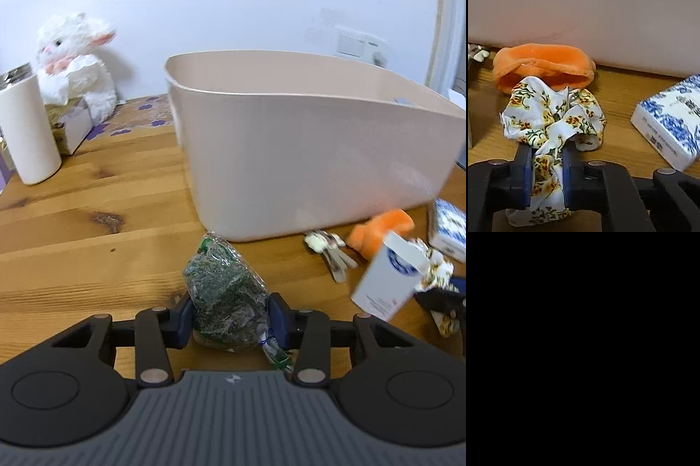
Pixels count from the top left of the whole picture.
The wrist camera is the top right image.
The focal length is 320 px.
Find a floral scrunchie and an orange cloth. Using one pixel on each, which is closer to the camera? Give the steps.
Floral scrunchie: pixel (549, 114), depth: about 14.5 cm
Orange cloth: pixel (545, 62), depth: about 18.7 cm
Comparison: 14.5 < 18.7
Closer to the camera: floral scrunchie
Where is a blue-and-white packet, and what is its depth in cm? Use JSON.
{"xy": [688, 118], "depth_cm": 16.9}
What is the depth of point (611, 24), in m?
0.195
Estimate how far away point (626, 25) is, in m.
0.193
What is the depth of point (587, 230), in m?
0.131
